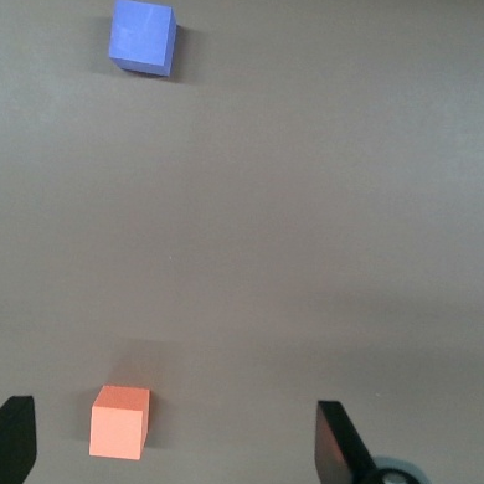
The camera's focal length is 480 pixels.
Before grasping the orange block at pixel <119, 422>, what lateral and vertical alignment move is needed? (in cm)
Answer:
left 9.4 cm, down 20.9 cm
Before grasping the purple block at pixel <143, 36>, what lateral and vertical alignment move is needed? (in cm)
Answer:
left 5.8 cm, up 22.7 cm
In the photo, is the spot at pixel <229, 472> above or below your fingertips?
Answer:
below
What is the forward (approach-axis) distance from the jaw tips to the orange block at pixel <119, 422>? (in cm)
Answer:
~38.2 cm
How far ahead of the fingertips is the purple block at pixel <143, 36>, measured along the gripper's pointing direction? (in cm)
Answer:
~37.0 cm
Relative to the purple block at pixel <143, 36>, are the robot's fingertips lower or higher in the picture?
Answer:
lower
